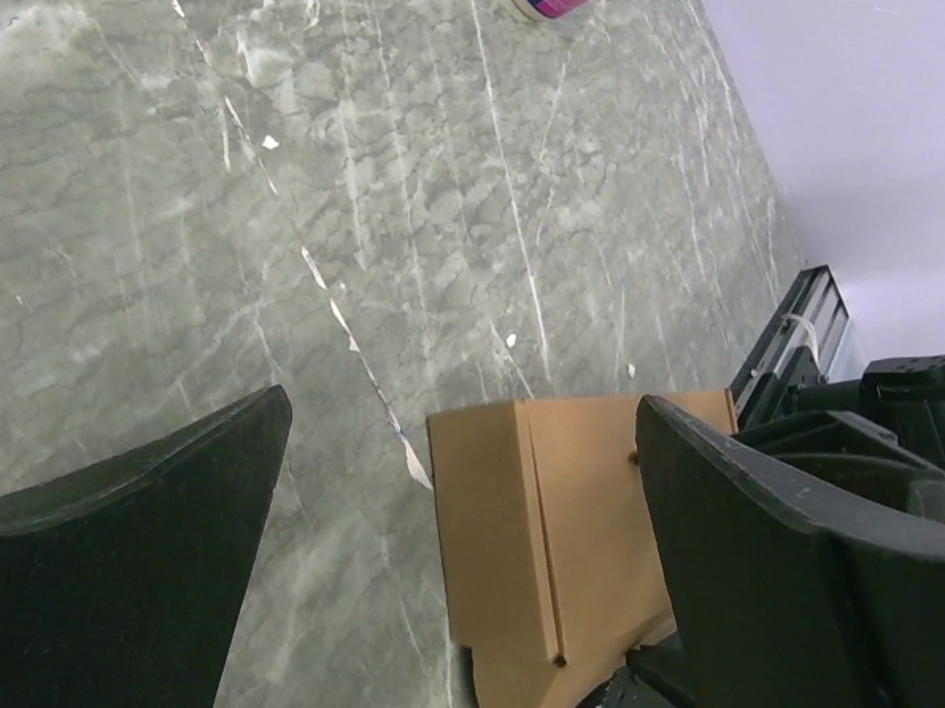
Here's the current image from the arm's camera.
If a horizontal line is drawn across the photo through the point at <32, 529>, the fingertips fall above it.
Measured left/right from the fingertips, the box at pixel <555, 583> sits 3 cm right.
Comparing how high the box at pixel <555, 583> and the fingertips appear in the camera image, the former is lower.
